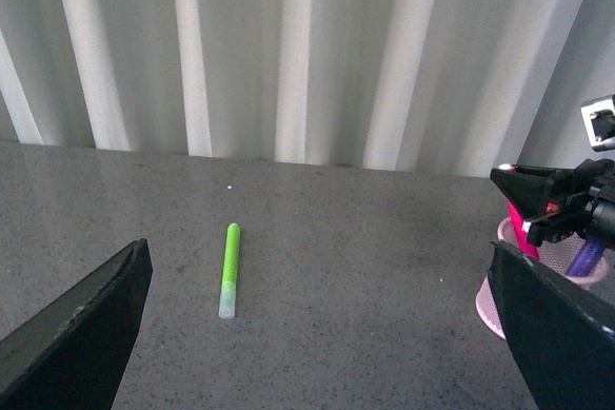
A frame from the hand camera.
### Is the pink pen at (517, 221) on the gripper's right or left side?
Should be right.

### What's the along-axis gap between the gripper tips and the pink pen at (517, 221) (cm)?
22.8 centimeters from the fingertips.

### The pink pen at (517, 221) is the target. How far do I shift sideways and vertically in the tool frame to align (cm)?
Go 21.0 centimeters to the right and 16.2 centimeters down.

